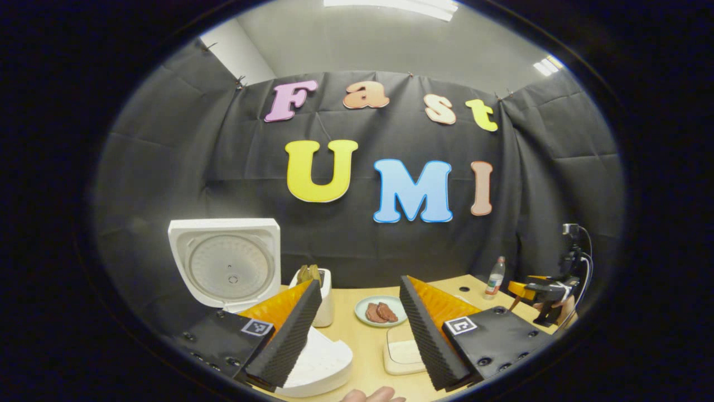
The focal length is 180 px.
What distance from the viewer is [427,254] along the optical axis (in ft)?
2.614

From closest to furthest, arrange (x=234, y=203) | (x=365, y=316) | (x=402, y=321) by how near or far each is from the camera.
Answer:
(x=402, y=321)
(x=365, y=316)
(x=234, y=203)

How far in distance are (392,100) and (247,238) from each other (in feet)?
3.250

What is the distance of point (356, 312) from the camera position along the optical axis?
1.829 ft

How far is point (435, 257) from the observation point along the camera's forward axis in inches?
31.27

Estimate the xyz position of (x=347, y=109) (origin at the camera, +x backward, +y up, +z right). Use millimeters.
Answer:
(-827, 583, -52)

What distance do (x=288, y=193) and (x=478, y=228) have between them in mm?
989

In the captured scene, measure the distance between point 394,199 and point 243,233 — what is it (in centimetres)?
63.6

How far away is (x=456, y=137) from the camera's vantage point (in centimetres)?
79.3

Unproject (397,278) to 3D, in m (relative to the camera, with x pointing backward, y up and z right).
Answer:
(-0.805, -0.414, 0.202)

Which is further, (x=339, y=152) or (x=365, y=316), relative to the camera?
(x=339, y=152)

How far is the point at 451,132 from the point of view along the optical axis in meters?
0.796

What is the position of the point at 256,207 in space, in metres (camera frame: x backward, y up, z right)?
(-0.784, -0.013, -0.495)

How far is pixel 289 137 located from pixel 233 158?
14.01 inches

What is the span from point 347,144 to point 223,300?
84.5cm

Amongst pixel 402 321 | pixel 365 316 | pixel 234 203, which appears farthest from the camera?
pixel 234 203

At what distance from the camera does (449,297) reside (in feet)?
0.315

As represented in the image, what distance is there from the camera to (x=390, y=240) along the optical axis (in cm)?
80.1

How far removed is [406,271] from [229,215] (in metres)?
0.972

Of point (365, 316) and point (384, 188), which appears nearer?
point (365, 316)

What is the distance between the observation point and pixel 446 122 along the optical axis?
0.799m

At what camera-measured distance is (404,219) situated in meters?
0.799

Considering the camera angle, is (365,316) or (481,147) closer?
(365,316)
